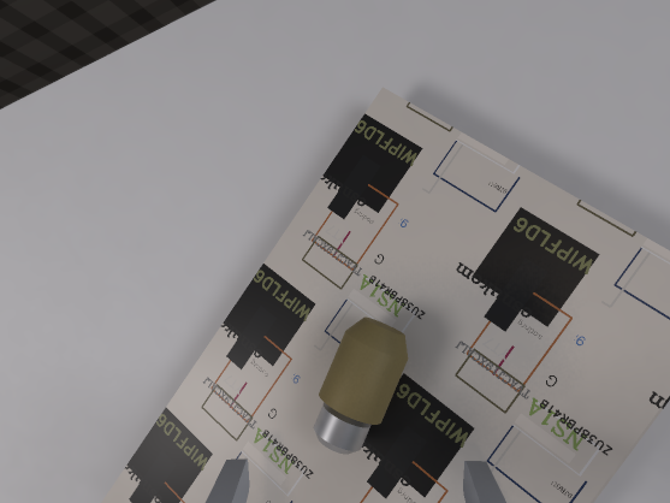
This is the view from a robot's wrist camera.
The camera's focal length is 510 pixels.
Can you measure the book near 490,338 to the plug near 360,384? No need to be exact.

5 centimetres

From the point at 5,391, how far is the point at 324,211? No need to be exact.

19 centimetres

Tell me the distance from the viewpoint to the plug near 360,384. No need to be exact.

17 centimetres

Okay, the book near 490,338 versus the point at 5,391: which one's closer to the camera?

The book near 490,338

